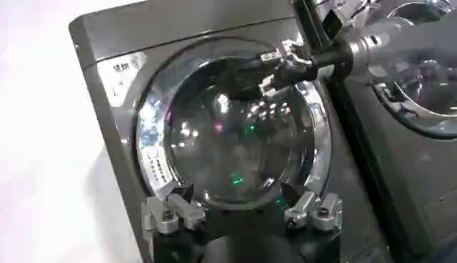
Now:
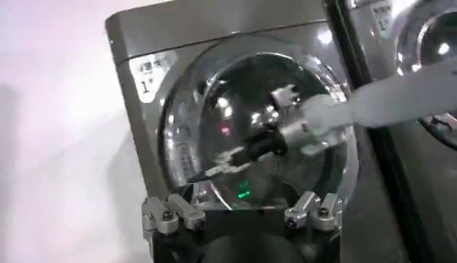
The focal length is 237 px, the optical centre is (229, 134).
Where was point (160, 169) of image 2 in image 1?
[134, 173]
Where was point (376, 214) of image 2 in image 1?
[353, 202]
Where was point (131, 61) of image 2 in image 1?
[98, 64]
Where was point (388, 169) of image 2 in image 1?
[363, 158]
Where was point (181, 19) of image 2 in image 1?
[149, 20]
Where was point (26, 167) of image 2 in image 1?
out of view
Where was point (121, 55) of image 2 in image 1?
[88, 59]
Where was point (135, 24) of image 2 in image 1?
[101, 27]
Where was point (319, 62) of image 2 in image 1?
hidden
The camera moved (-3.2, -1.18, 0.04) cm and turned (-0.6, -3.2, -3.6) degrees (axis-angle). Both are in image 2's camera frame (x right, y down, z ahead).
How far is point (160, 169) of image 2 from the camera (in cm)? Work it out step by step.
Same point in image 1: (134, 173)
Lens distortion: small
Corrected for the turn = (134, 173) rotated by (0.6, 3.2, 3.6) degrees = (147, 164)
Disparity in x = 147 - 160 = -13 px
Pixels from centre = 147 - 229 = -82 px
Depth = (focal length · move right - pixels from centre · move ahead) / disparity = (237 · (-3.2) - (-82) · 0.04) / (-13) = (-758.4 - (-3.28)) / (-13) = -755.12 / (-13) = 58.1 cm
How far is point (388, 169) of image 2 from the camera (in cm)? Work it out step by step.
Same point in image 1: (363, 158)
Lens distortion: small
Corrected for the turn = (363, 158) rotated by (0.6, 3.2, 3.6) degrees = (379, 165)
Disparity in x = 379 - 388 = -9 px, too small to triangulate
Depth by eye ≈ 74.7 cm
